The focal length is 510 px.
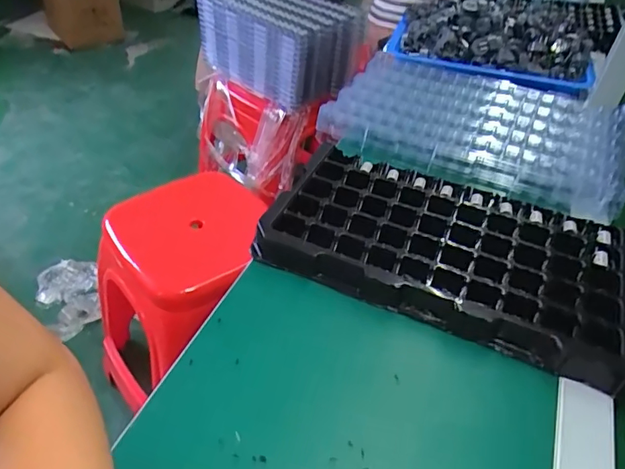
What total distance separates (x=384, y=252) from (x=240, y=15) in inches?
29.65

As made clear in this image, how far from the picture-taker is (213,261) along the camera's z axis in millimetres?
856

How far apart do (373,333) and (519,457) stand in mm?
143

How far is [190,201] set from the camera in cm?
91.9

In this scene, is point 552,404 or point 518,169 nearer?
point 552,404

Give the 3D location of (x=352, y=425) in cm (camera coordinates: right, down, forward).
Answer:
(3.0, 14.6, 39.7)

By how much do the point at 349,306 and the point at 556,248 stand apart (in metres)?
0.220

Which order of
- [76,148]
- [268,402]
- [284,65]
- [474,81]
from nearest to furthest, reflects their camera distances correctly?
1. [268,402]
2. [474,81]
3. [284,65]
4. [76,148]

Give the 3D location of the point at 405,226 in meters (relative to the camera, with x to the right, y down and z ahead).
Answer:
(0.095, -0.008, 0.539)

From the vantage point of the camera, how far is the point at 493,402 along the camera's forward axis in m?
0.426

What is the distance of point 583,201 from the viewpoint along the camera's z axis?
60.7cm

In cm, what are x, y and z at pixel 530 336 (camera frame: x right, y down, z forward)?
(18.4, 8.7, 45.3)

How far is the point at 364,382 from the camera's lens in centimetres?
42.4

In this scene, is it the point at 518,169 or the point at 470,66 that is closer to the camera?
the point at 518,169

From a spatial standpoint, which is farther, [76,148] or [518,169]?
[76,148]

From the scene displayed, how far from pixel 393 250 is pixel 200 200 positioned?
50.0 cm

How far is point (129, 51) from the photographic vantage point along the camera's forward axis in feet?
7.272

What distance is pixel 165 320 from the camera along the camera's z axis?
0.817 meters

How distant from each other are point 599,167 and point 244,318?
45.4cm

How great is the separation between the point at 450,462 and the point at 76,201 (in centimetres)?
147.1

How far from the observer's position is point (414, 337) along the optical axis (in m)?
0.467

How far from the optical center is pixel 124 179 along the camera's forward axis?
5.384ft

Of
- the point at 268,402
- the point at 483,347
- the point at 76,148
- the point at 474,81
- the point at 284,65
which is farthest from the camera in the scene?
the point at 76,148
